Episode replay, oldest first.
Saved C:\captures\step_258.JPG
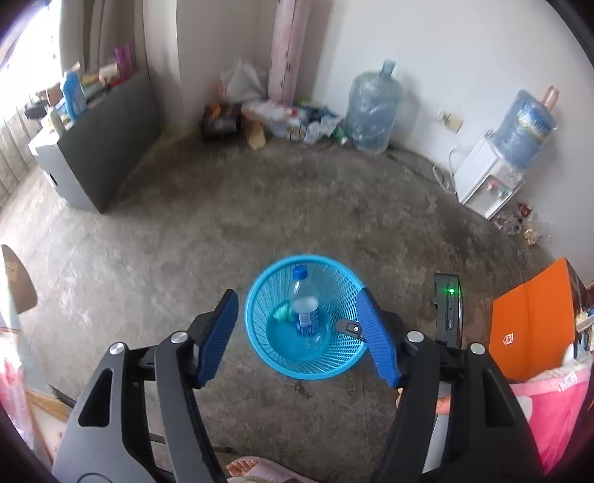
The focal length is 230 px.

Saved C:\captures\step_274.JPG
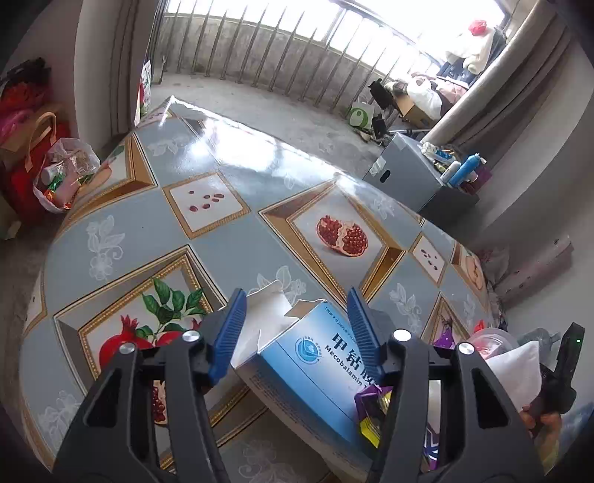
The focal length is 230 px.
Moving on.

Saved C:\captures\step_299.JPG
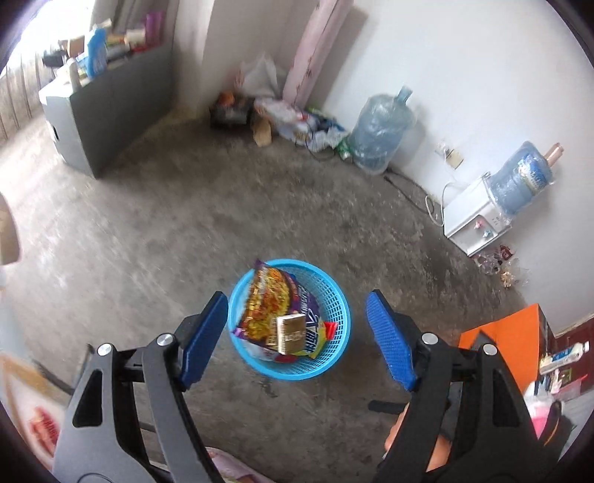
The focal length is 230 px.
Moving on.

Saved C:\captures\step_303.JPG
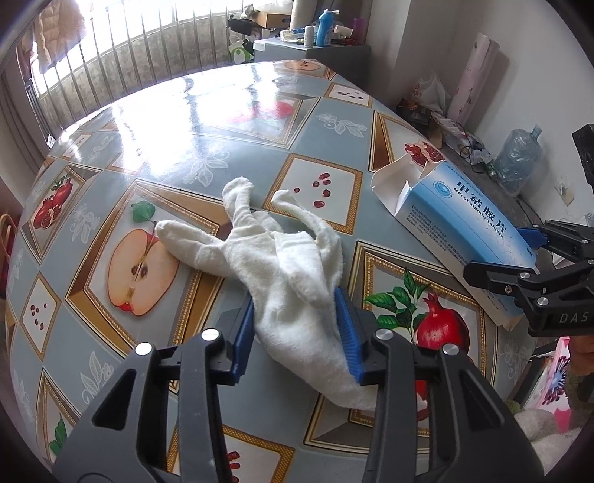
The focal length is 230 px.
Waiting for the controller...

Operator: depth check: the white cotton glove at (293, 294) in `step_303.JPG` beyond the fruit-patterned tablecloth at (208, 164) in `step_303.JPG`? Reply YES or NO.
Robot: NO
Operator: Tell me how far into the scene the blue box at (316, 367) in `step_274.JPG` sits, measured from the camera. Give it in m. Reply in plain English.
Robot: The camera is 0.105m from the blue box at (316, 367) in `step_274.JPG`.
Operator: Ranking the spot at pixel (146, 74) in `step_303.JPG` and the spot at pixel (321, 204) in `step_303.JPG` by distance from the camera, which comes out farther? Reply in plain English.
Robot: The spot at pixel (146, 74) in `step_303.JPG` is more distant.
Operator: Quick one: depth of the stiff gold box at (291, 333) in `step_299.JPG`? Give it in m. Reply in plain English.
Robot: Around 0.399m.
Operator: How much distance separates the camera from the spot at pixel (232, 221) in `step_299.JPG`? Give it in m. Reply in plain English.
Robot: 0.744m from the camera.
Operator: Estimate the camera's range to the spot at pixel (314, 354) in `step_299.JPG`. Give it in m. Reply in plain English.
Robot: Looks like 0.440m.
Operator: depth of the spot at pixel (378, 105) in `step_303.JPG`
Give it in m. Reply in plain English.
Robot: It's about 0.277m away.
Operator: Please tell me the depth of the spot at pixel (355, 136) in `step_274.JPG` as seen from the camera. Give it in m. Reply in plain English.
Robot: Looks like 1.719m.
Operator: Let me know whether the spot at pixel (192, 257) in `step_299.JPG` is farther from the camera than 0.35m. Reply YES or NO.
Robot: YES
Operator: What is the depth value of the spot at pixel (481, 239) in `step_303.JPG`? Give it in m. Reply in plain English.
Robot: It's 0.123m away.
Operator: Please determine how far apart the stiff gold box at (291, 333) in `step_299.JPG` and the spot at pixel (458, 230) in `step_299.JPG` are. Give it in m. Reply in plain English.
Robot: Somewhere around 1.134m.
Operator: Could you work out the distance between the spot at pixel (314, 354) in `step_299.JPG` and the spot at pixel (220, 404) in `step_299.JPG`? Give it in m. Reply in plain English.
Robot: Best guess: 0.308m.
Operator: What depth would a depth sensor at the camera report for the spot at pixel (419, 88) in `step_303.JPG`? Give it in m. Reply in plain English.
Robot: 1.090m from the camera.
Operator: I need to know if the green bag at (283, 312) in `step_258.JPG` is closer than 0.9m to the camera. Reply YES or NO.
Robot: YES
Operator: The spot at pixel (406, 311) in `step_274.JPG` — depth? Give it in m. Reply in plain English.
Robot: Roughly 0.217m from the viewpoint.
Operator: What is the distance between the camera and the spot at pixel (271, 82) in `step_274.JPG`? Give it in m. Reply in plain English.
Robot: Maybe 1.671m.
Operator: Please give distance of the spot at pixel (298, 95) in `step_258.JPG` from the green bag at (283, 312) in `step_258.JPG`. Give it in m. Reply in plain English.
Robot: Close to 1.245m.
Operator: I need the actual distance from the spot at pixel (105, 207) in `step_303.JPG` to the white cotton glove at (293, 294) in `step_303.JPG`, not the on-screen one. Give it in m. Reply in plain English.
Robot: Roughly 0.197m.
